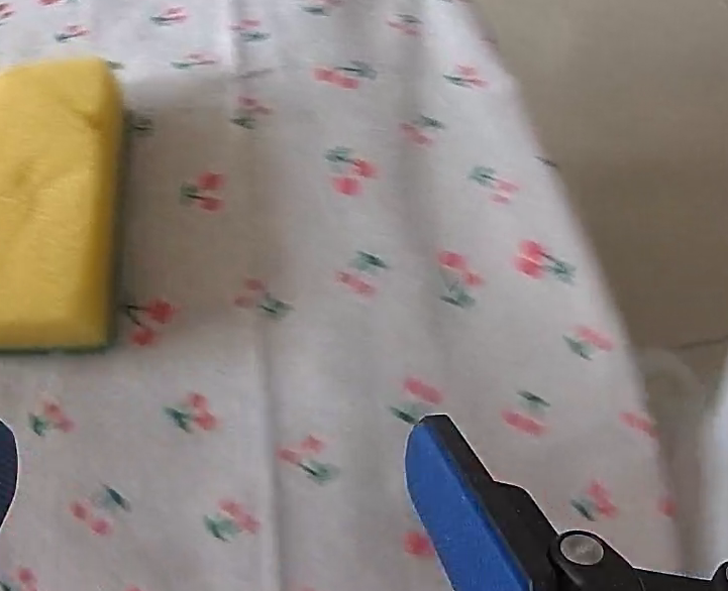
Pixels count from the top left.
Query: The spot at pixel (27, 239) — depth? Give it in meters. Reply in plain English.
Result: The camera is 0.140 m from the spot at pixel (27, 239).
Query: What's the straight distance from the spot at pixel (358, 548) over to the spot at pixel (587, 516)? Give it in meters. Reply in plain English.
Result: About 0.065 m.
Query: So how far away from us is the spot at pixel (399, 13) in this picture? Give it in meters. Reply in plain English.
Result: Depth: 0.228 m.
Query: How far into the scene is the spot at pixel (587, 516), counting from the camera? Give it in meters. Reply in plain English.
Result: I'd say 0.158 m.
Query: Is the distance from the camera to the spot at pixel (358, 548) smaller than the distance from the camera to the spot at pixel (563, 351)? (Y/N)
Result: Y
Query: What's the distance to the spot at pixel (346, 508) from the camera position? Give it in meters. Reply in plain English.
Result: I'd say 0.150 m.
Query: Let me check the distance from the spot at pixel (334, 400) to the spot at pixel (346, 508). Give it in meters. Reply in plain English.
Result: Roughly 0.028 m in a straight line.
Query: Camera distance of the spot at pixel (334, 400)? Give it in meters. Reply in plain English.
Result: Estimated at 0.160 m.
